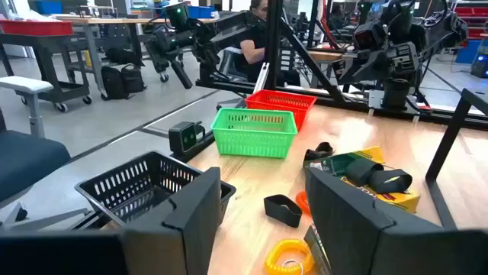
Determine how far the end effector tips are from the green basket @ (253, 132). Approximately 322 mm
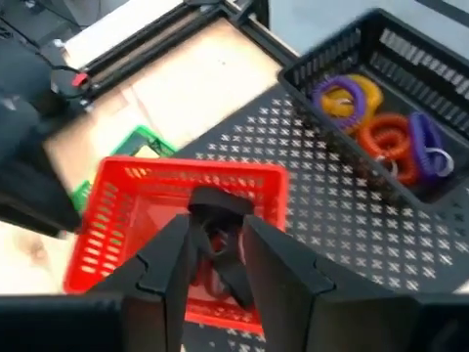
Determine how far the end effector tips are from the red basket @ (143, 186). Approximately 185 mm
